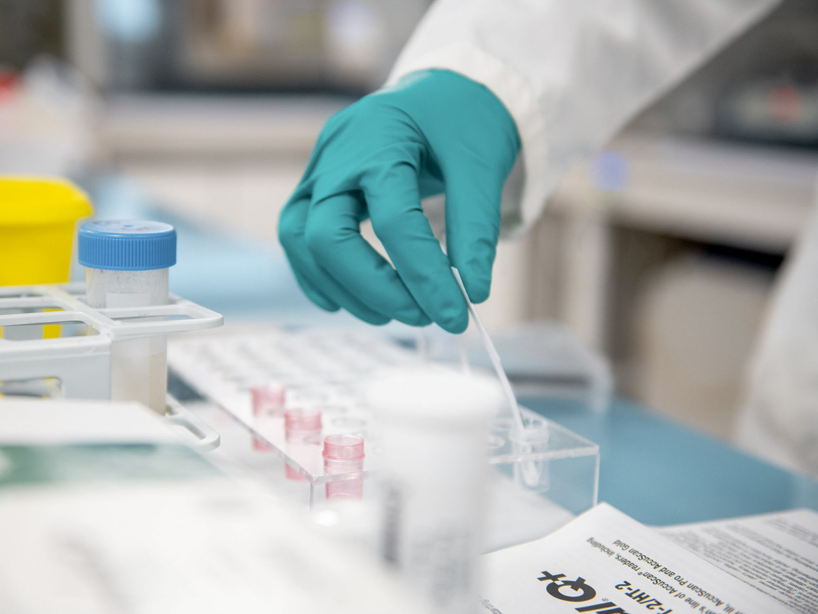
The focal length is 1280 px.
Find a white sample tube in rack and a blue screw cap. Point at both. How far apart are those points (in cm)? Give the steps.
White sample tube in rack: pixel (130, 284), depth ≈ 45.1 cm
Blue screw cap: pixel (127, 245), depth ≈ 44.2 cm
Gap across the image ≈ 1.3 cm
Depth gap = 45.1 − 44.2 = 0.9 cm
Straight-line distance = √(gap across the image² + depth gap²) = √(1.3² + 0.9²) = 1.6 cm
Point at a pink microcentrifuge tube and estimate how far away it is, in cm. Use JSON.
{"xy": [300, 431], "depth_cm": 46.8}
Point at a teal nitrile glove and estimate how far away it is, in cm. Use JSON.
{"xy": [391, 195], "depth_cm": 51.0}
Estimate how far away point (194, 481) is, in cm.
35.0
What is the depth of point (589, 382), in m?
0.669
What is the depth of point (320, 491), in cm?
43.5
